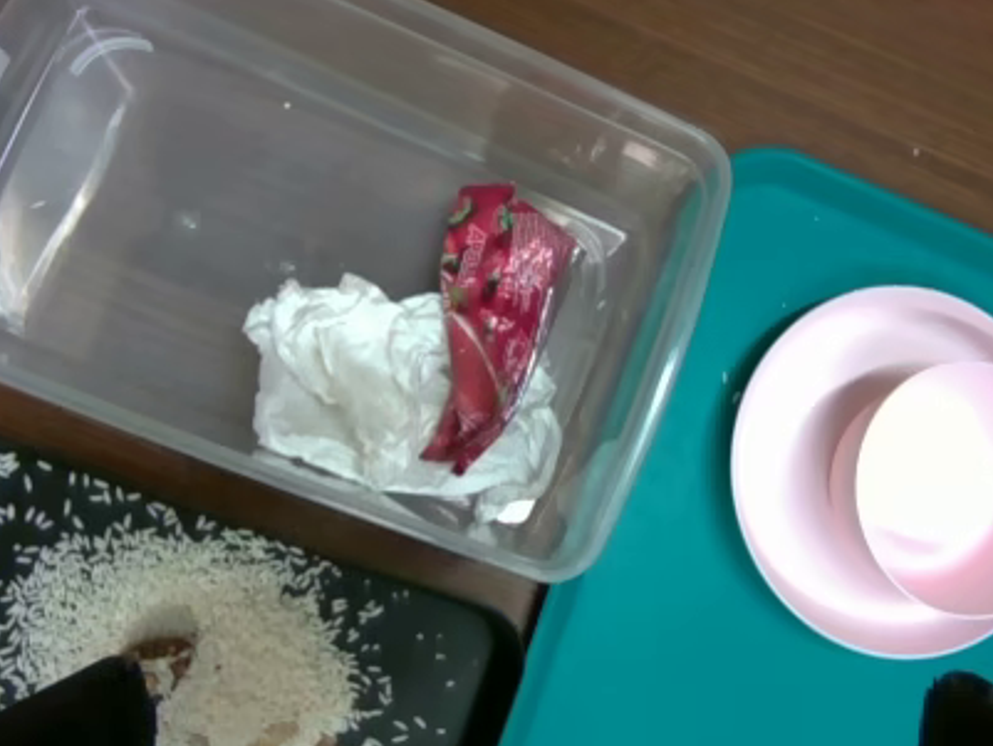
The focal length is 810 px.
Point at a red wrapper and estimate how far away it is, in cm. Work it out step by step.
Pixel: (506, 246)
Opposite edges: (432, 460), (523, 203)
Apparent size = sqrt((523 - 432)^2 + (460 - 203)^2) = 273 px
Real size: about 12.2 cm
Depth = focal length * real size / apparent size = 810 * 12.2 / 273 = 36.2 cm
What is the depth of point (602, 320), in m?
0.400
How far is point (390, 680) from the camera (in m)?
0.379
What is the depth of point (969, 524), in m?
0.417
